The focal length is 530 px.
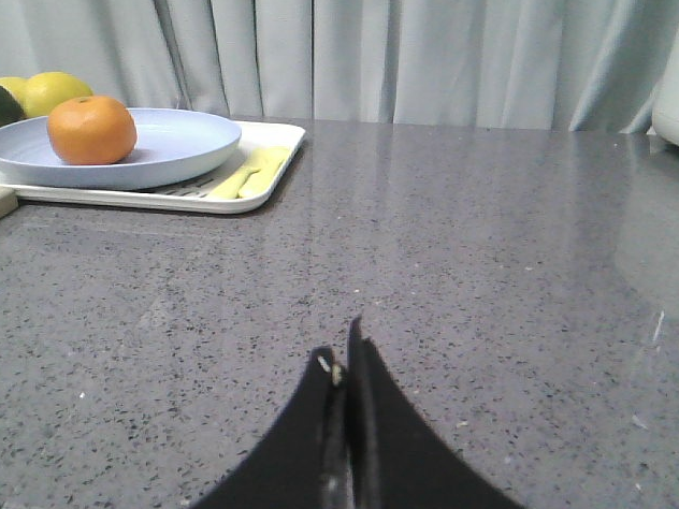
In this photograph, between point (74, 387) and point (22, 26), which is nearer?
point (74, 387)

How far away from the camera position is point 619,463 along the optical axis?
21.0 centimetres

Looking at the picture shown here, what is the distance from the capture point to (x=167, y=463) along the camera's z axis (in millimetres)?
202

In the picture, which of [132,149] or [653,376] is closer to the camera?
[653,376]

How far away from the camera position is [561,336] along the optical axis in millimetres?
284

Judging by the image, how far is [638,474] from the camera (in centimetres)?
20.5

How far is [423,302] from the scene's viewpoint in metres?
0.31

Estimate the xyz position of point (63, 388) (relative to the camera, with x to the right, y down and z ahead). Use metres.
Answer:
(-0.124, 0.060, 0.240)

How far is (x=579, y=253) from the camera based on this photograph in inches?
14.77

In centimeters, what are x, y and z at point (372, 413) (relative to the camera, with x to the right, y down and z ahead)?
(0.5, 2.5, 8.5)

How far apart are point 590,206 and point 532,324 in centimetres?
21.3

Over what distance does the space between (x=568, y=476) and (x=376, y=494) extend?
0.559 ft

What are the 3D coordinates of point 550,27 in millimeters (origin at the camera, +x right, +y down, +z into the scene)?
(260, -280, 652)

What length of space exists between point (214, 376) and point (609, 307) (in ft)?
0.74

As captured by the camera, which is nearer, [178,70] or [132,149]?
[132,149]

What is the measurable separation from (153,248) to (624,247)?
1.098 feet

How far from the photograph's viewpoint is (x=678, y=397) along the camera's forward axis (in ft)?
0.80

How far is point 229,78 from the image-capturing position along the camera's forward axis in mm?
740

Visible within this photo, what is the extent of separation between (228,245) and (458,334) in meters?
0.17

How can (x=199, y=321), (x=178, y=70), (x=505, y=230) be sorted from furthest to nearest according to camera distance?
(x=178, y=70)
(x=505, y=230)
(x=199, y=321)

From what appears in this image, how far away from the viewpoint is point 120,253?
1.169ft

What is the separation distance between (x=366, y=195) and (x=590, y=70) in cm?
40.1

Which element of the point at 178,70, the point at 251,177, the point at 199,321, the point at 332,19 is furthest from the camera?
the point at 178,70
